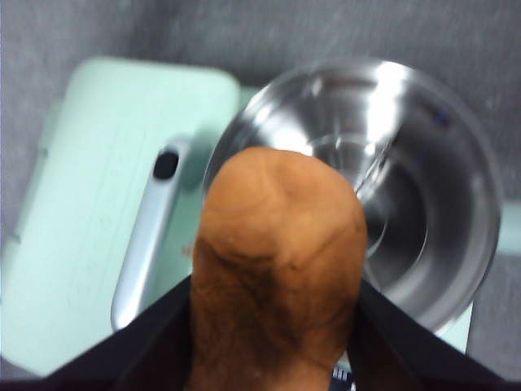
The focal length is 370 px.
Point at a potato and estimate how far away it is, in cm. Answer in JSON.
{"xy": [281, 261], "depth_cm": 8.8}
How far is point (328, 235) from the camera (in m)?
0.092
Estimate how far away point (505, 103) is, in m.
0.318
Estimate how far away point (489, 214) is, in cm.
17.7
